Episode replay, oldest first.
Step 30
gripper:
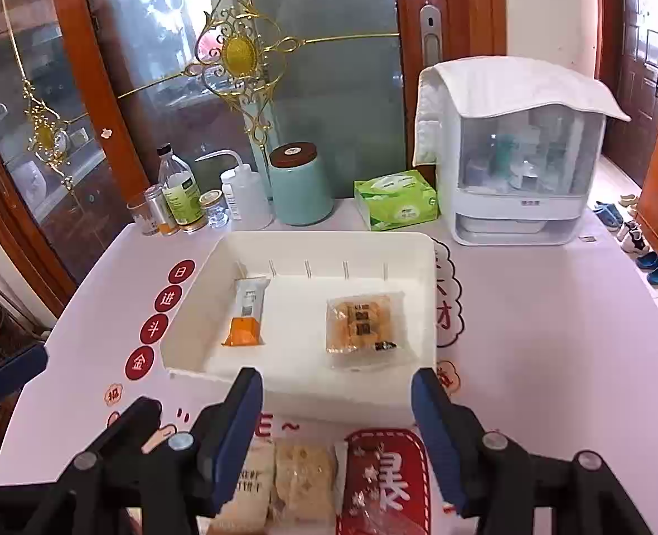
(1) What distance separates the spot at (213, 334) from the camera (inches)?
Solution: Approx. 18.5 in.
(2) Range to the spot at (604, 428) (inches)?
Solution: Approx. 11.0 in.
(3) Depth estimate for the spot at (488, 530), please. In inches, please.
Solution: Approx. 1.8 in.
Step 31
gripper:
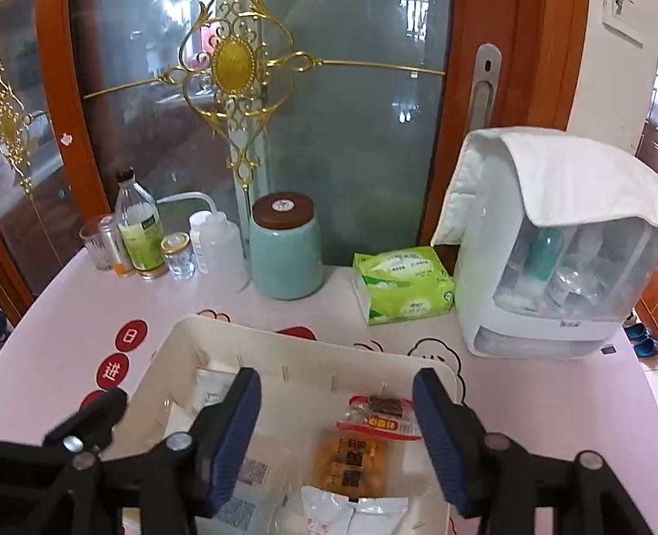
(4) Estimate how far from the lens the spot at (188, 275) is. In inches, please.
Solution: Approx. 22.1 in.
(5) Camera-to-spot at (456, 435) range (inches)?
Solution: Approx. 2.8 in.
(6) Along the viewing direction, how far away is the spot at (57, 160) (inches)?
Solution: Approx. 45.6 in.
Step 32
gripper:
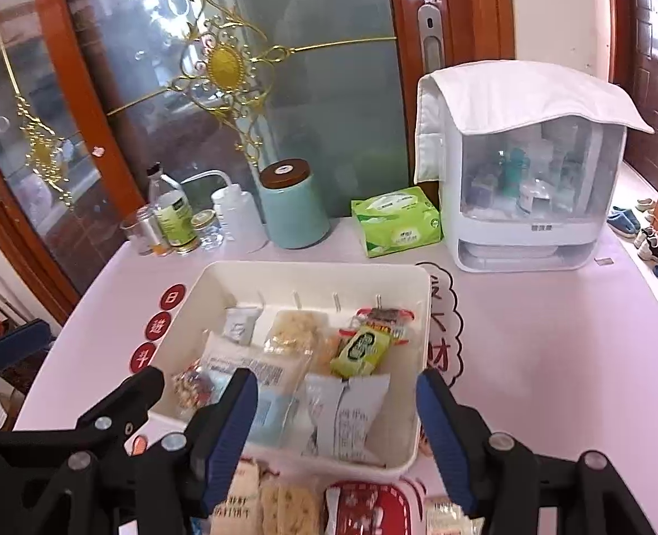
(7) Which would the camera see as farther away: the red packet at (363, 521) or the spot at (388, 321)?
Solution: The spot at (388, 321).
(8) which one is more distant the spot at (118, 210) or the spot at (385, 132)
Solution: The spot at (118, 210).
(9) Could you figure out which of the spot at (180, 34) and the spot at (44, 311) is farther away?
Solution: The spot at (44, 311).
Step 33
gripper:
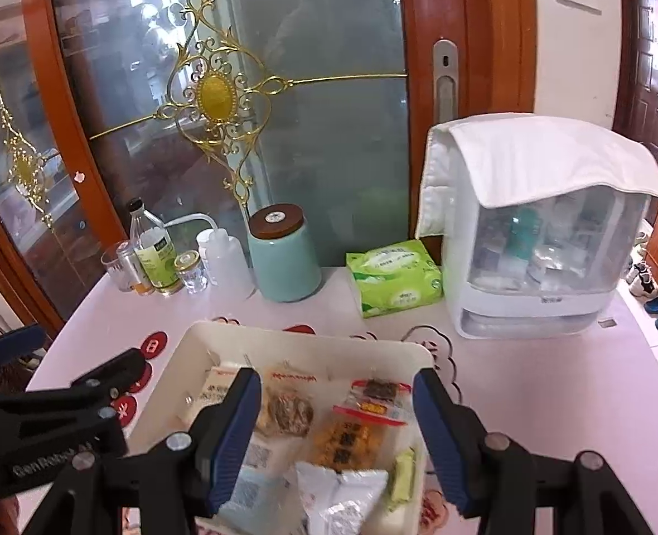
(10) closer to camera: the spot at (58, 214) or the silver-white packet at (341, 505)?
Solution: The silver-white packet at (341, 505).
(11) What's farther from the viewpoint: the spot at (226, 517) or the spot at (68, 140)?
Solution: The spot at (68, 140).
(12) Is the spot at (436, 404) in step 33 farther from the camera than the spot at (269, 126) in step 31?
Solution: No.
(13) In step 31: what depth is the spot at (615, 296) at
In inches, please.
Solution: Approx. 13.1 in.
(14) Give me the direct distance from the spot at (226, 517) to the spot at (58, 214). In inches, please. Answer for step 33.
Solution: Approx. 61.6 in.
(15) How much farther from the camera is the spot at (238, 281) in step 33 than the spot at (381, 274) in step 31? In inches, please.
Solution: 4.4 in.
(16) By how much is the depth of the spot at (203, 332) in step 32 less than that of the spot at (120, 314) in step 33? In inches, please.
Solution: 5.6 in.
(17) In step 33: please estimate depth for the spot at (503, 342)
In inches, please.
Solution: Approx. 17.7 in.
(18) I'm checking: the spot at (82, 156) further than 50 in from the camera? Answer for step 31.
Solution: No.
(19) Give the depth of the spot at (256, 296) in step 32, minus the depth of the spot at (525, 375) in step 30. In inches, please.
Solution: 5.9 in.
